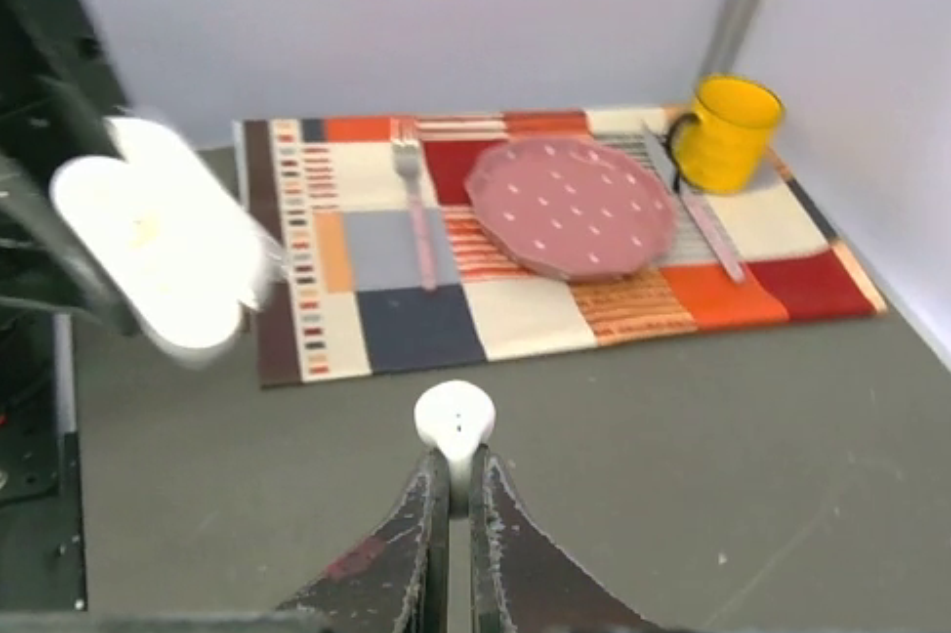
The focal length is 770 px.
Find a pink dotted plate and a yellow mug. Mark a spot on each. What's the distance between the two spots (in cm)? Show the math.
Pink dotted plate: pixel (569, 206), depth ≈ 72.9 cm
Yellow mug: pixel (715, 141), depth ≈ 73.6 cm
Offset across the image ≈ 15.6 cm
Depth offset = 73.6 - 72.9 = 0.7 cm
Straight-line distance = sqrt(offset across the image^2 + depth offset^2) = sqrt(15.6^2 + 0.7^2) = 15.6 cm
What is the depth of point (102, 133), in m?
0.232
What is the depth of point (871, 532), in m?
0.560
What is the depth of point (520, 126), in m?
0.801
